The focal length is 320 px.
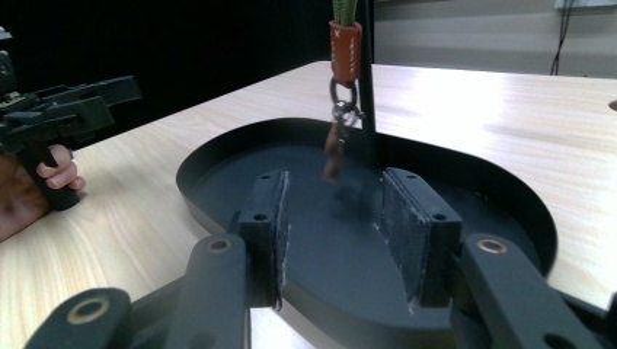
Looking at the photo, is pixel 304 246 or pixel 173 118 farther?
pixel 173 118

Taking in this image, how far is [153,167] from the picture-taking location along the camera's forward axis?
36.6 cm

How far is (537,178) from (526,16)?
125.1 centimetres

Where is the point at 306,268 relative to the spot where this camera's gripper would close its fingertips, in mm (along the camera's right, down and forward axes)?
(-10, 53, 86)

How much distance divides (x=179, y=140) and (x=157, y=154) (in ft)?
0.134

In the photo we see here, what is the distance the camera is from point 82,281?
0.223 m

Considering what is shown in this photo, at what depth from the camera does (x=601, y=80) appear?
1.235 ft

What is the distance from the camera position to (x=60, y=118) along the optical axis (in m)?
0.240

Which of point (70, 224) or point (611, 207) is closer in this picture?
point (611, 207)

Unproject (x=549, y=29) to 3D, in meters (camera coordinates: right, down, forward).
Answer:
(0.867, -0.519, 1.127)

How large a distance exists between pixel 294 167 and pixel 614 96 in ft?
1.148

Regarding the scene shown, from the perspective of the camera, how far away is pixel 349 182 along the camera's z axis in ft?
0.895

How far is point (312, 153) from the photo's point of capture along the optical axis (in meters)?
0.330

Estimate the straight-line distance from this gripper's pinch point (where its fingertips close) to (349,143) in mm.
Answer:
197

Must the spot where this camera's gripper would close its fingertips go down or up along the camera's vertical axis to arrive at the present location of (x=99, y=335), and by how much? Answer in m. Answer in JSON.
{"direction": "down", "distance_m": 0.019}

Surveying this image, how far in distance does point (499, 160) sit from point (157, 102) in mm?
839

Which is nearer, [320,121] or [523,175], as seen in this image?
[523,175]

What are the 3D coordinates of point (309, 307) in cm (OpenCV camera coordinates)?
(0.1, 6.7, 15.8)

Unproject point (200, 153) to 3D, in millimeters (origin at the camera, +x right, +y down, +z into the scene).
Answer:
(-109, -21, 319)

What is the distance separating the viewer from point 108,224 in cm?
27.9

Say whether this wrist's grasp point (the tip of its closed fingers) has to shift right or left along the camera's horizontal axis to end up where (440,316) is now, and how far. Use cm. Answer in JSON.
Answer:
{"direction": "right", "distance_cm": 5.7}

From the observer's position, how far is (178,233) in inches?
9.95

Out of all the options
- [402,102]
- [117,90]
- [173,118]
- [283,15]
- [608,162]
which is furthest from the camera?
[283,15]

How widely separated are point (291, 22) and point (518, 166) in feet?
3.088

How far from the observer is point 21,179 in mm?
295

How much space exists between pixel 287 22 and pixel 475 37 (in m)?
0.807

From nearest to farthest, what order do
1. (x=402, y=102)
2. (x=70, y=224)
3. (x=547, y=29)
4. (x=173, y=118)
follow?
(x=70, y=224), (x=402, y=102), (x=173, y=118), (x=547, y=29)
